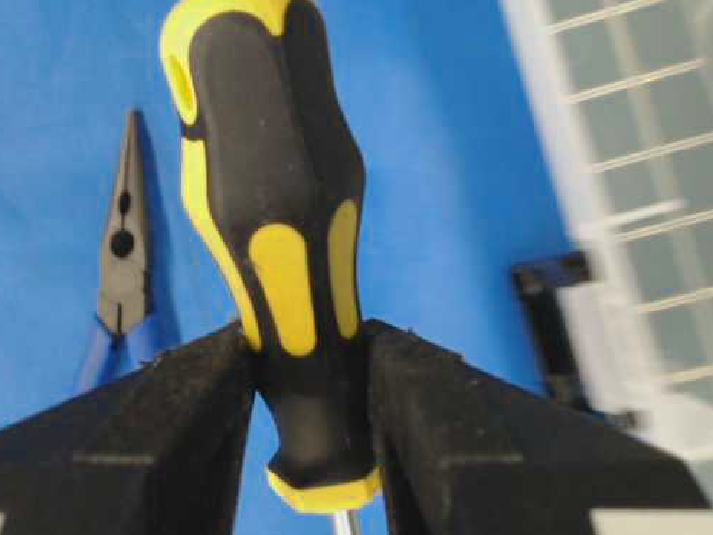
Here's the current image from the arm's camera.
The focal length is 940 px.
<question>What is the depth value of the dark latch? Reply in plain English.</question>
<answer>I'd estimate 29.1 centimeters.</answer>
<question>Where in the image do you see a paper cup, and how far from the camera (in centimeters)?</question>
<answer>I can't see the paper cup here.</answer>
